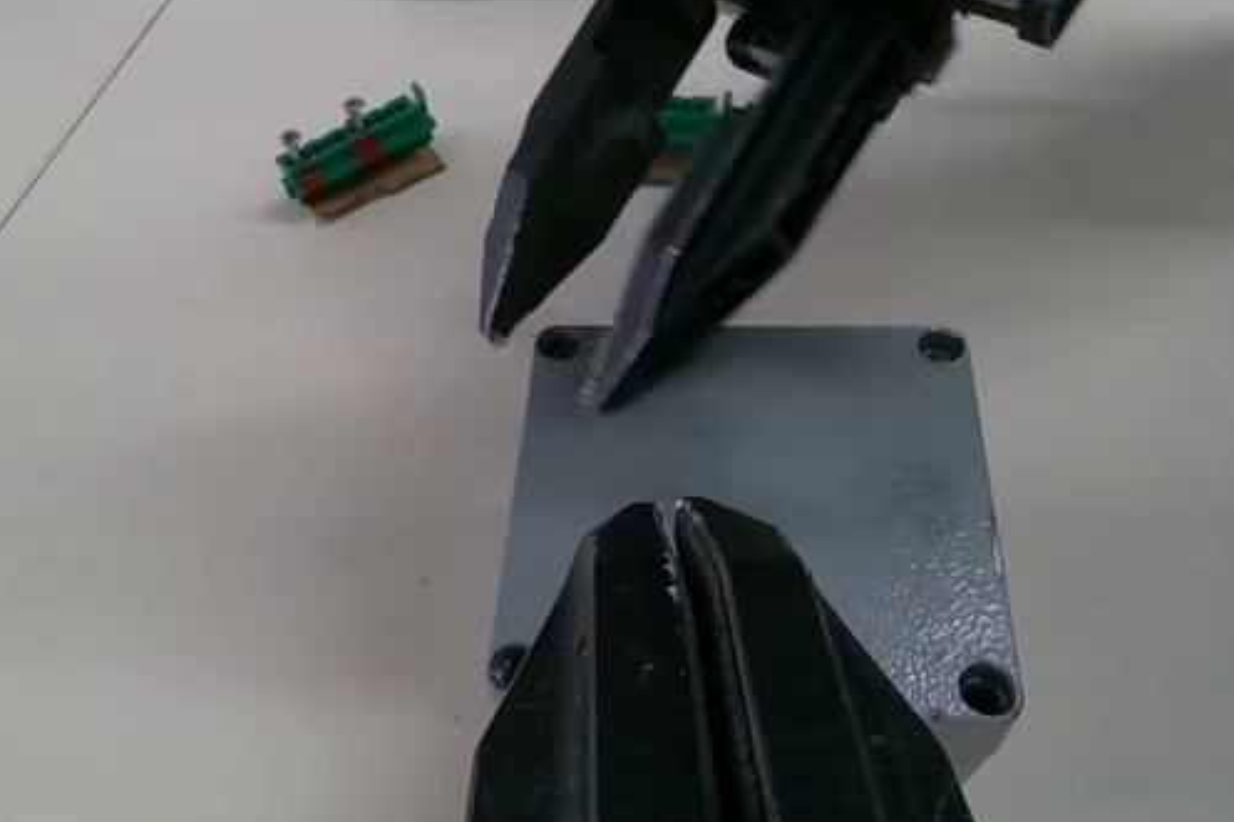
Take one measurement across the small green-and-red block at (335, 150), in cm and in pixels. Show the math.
Real span: about 4.8 cm
Edges: (281, 178), (425, 106)
Span in pixels = sqrt((425 - 281)^2 + (178 - 106)^2) = 161 px
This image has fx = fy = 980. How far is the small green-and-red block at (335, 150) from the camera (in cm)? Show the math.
Distance = focal length * real span / span in pixels = 980 * 4.8 / 161 = 29.2 cm
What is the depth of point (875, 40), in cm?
15.3
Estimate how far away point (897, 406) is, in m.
0.15
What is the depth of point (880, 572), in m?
0.13
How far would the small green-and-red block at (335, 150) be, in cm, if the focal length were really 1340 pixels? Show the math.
Distance = focal length * real span / span in pixels = 1340 * 4.8 / 161 = 40.0 cm
